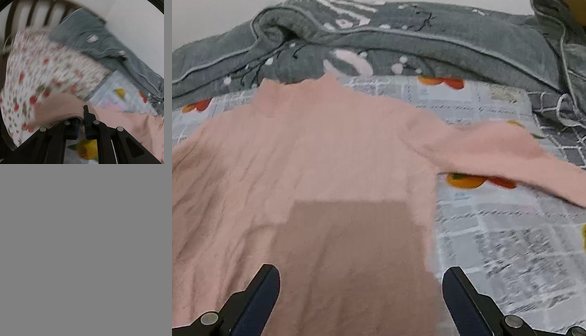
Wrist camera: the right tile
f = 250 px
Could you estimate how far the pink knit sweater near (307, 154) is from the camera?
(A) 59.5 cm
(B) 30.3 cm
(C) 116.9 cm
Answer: (B)
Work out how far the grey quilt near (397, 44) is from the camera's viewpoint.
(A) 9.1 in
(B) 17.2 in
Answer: (B)
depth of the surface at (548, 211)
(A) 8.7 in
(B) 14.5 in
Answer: (A)
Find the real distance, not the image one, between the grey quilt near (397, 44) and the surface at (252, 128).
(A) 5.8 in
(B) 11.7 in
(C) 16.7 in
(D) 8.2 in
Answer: (B)
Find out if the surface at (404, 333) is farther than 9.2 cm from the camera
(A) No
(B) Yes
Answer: (B)
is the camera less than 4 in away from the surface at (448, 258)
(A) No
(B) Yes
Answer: (A)
